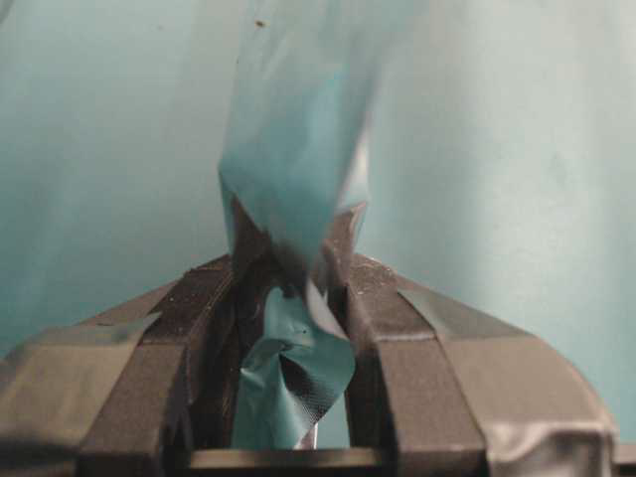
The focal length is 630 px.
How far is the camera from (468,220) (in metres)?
0.174

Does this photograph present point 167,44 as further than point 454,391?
Yes

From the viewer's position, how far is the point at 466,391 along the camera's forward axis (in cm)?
7.2

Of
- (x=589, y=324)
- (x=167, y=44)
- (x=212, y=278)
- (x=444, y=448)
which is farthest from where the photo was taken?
(x=167, y=44)

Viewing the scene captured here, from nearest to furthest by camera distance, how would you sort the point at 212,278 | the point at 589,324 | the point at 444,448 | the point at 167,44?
the point at 444,448 < the point at 212,278 < the point at 589,324 < the point at 167,44

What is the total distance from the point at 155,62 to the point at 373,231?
86 mm

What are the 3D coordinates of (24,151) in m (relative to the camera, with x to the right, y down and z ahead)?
(-0.079, -0.023, 0.177)

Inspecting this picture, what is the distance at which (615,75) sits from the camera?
0.202 m

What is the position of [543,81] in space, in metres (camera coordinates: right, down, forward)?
(0.074, -0.048, 0.199)

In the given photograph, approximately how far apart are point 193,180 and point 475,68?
3.80 inches

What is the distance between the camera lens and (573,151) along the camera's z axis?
18.7 cm

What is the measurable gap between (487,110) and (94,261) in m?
0.122

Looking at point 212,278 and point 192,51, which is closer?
point 212,278

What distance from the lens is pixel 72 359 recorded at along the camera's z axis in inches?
3.02

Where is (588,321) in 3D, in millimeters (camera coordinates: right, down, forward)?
(72, 22, 161)

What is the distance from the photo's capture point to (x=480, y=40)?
206 millimetres

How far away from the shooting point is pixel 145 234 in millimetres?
165

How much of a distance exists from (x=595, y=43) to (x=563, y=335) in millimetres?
106

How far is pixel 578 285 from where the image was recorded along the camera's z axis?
16.6cm

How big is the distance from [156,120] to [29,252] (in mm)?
51

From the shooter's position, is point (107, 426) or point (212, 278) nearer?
point (107, 426)

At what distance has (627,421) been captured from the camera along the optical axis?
14.9cm
